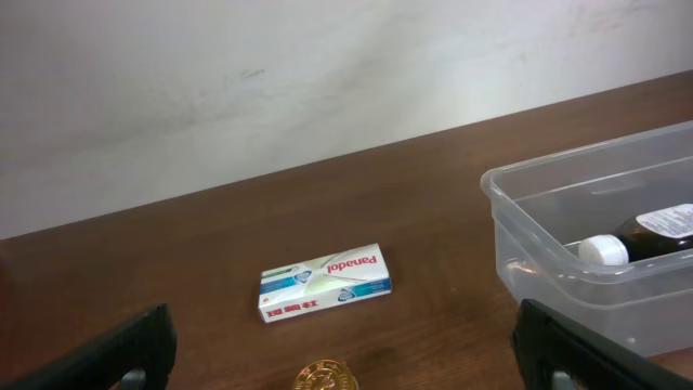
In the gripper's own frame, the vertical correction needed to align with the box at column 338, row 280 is 0.141 m down.
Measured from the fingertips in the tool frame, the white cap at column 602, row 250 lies 0.205 m right, 0.091 m down and 0.162 m forward.
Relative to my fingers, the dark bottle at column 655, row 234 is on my right.
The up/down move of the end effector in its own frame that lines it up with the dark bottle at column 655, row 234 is 0.078 m down.
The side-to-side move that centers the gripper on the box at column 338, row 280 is 0.009 m left.
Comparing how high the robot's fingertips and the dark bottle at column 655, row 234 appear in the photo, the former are lower.
